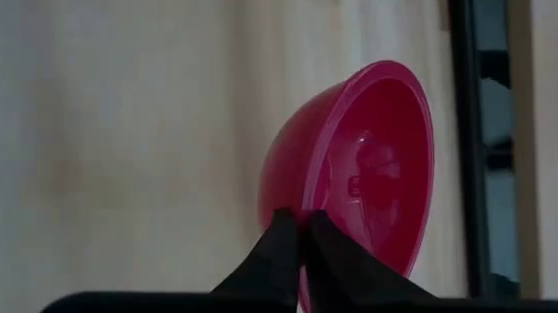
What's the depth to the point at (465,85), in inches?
15.1 inches.
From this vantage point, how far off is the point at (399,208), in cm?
17.4 centimeters.
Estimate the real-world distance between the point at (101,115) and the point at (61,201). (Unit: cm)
5.9 centimeters.
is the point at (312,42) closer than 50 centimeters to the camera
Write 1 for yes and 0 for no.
1
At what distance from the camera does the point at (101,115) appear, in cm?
21.0 centimeters.
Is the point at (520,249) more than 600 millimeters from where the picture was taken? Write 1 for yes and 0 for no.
0
